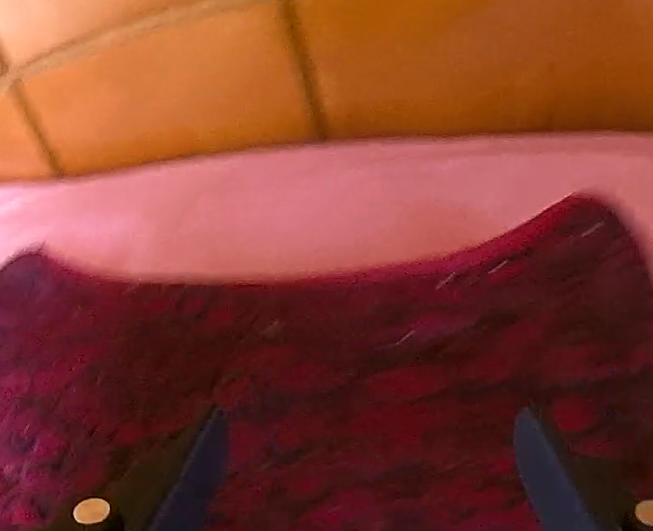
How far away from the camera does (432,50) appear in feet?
1.458

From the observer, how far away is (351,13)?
43.4 centimetres

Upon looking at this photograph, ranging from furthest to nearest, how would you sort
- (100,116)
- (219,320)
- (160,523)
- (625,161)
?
1. (100,116)
2. (625,161)
3. (219,320)
4. (160,523)

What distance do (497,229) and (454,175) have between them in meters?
0.084

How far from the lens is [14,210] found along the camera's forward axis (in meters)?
0.614

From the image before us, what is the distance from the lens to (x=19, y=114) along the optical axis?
590mm

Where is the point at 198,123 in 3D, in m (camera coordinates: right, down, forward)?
(-0.146, -0.160, 0.555)

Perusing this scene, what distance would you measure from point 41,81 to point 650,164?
26.72 inches

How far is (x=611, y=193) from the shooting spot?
0.358 m

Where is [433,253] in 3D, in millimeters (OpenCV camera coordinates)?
(75, -9, 357)

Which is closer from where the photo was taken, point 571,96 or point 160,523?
point 160,523

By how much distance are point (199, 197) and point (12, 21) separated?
34.7 cm

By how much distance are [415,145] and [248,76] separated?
18.6cm

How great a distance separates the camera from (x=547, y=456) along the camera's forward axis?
0.087m

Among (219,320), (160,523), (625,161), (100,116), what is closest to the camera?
(160,523)

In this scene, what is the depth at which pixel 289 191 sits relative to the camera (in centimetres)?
46.7

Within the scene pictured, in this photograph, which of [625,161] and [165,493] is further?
[625,161]

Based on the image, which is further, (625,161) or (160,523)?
(625,161)

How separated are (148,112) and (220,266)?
0.866 feet

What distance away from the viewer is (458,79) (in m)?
0.460

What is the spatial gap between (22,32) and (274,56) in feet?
1.075

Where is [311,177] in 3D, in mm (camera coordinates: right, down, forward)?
(-14, -81, 474)

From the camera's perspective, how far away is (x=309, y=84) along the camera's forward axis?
0.496 m
